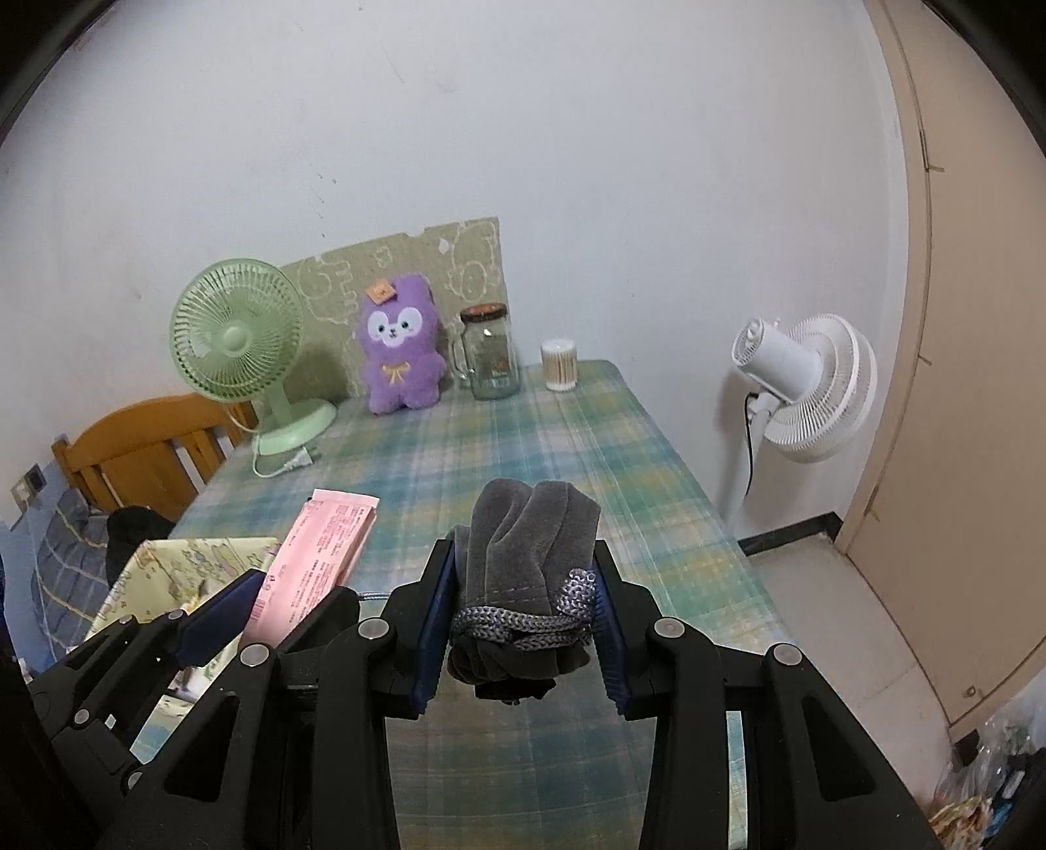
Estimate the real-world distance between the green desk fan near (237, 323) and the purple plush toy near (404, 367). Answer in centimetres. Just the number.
26.8
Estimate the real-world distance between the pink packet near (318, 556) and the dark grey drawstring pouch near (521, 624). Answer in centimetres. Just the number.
9.6
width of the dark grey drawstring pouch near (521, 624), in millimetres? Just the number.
33
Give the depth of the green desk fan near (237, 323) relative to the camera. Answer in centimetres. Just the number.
42.7
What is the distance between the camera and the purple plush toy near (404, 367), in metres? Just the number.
0.594
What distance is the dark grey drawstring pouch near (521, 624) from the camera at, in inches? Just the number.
3.3
